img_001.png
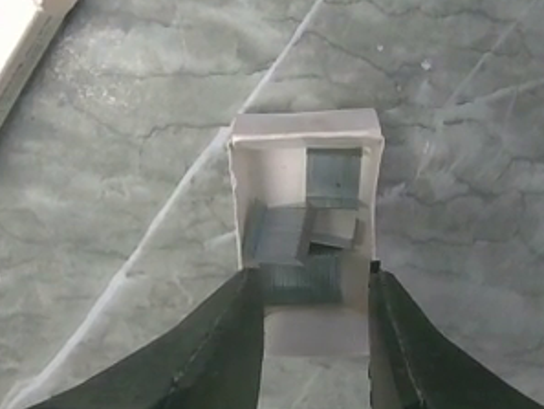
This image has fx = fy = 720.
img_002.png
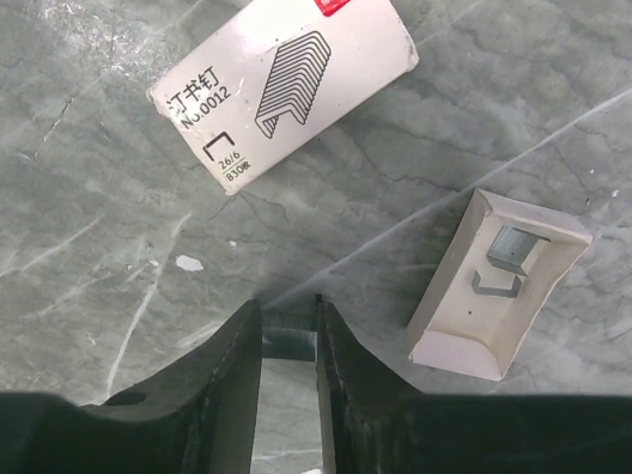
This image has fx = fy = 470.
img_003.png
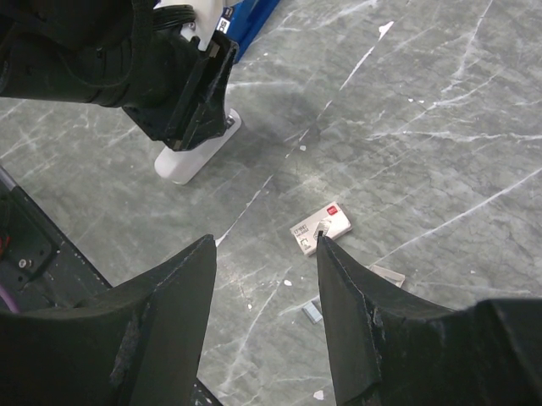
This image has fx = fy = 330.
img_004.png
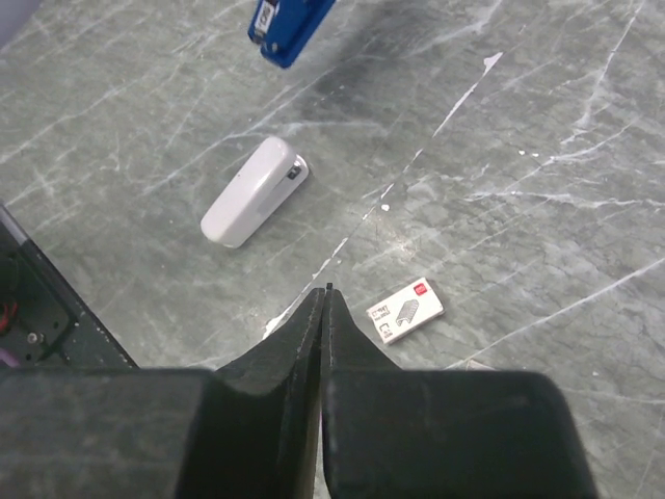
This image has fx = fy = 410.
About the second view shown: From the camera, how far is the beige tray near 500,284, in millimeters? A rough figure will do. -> 145
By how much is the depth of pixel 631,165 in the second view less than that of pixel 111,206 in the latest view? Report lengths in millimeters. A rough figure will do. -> 289
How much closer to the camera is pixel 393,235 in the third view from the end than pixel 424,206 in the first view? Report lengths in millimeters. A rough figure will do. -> 23
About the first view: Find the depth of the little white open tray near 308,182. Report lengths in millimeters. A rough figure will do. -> 157
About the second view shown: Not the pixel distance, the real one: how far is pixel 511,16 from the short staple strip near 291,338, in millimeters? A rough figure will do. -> 107
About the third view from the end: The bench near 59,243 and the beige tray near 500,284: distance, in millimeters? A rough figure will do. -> 134
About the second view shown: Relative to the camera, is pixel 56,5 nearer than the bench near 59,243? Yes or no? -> Yes.
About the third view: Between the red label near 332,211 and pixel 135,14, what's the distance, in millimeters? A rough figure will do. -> 225
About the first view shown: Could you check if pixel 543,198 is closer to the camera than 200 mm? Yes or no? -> Yes.
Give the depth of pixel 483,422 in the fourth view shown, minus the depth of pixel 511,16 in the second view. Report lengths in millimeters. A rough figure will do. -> -81
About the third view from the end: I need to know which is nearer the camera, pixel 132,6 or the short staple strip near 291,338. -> pixel 132,6
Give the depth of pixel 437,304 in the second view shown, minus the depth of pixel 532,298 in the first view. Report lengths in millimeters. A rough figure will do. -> -34
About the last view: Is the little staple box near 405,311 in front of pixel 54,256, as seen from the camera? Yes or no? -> Yes.
